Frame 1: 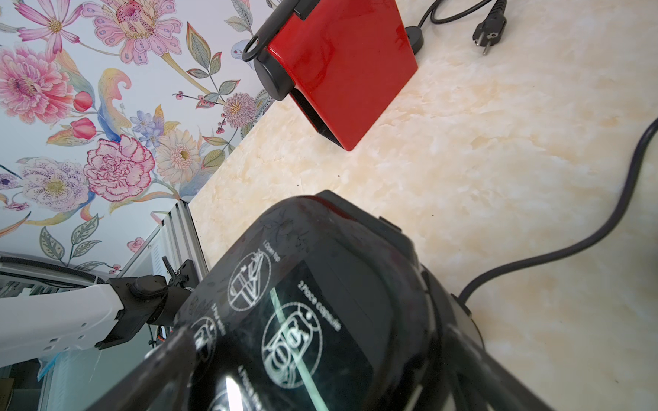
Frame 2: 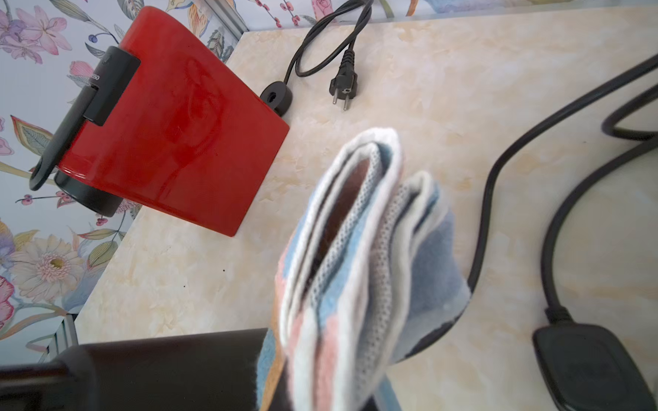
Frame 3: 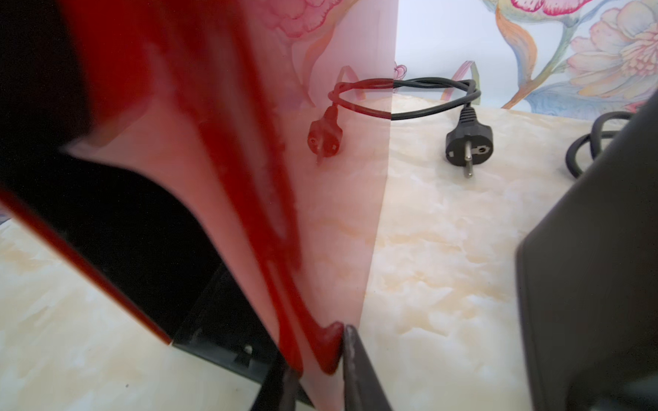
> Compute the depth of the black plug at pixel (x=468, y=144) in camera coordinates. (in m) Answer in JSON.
{"result_m": 0.226}
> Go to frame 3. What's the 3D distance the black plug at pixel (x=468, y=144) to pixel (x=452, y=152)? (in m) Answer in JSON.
{"result_m": 0.015}
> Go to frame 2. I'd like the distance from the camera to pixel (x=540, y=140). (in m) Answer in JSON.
{"result_m": 0.220}
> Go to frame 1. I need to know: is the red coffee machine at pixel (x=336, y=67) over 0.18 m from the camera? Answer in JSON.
{"result": true}
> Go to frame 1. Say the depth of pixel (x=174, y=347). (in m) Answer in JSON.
{"result_m": 0.080}
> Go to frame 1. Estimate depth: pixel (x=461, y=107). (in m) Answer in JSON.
{"result_m": 0.359}
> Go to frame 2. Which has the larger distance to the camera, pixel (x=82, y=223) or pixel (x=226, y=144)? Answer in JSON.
{"result": "pixel (x=82, y=223)"}
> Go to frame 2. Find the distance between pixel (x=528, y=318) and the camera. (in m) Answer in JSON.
{"result_m": 0.187}
